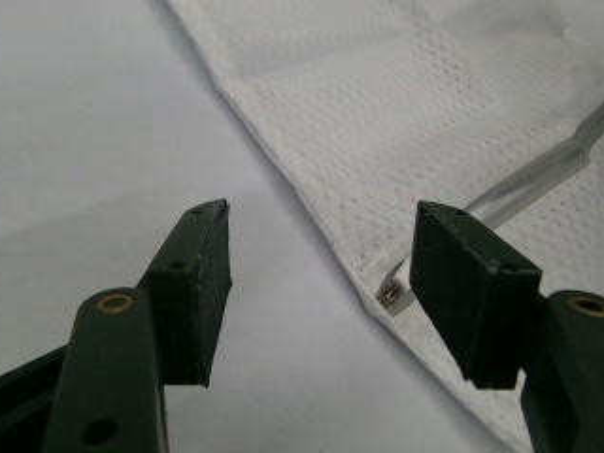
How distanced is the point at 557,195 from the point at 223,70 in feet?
0.60

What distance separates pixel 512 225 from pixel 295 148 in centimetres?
11.6

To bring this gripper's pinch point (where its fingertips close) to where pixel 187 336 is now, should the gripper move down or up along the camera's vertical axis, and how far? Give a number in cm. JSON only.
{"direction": "down", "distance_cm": 1.9}

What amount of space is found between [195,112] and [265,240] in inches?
2.40

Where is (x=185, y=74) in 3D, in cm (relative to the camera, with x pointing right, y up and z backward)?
(-5.0, 6.5, -17.2)

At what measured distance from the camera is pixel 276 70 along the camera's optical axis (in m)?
0.19

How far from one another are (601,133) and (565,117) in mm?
49

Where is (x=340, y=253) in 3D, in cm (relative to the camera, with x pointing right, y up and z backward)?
(1.5, -1.1, -16.2)

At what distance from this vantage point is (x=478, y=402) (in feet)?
0.54

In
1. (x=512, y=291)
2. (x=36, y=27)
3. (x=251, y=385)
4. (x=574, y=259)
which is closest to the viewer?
(x=512, y=291)

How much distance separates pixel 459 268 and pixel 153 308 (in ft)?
0.20

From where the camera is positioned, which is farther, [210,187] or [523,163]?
[523,163]

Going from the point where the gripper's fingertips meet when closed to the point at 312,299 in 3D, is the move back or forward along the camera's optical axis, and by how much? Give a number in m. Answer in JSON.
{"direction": "forward", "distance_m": 0.043}

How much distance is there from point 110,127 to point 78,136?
0.01 metres

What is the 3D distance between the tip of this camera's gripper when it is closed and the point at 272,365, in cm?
5.5

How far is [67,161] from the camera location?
0.457 feet

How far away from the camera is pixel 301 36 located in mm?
202

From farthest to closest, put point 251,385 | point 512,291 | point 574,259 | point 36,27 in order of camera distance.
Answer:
1. point 574,259
2. point 36,27
3. point 251,385
4. point 512,291

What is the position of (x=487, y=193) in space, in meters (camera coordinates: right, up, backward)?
(0.091, 0.016, -0.207)

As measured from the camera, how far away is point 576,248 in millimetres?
216

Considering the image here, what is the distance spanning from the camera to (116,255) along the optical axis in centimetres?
13.4

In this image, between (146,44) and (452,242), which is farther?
(146,44)

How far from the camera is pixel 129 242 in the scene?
13.7 centimetres

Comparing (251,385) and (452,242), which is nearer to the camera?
(452,242)

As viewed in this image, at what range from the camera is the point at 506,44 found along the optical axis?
0.888 ft

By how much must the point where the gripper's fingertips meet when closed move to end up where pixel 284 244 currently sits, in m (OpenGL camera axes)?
(-0.011, -0.005, -0.047)

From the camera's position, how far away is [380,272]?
0.17m
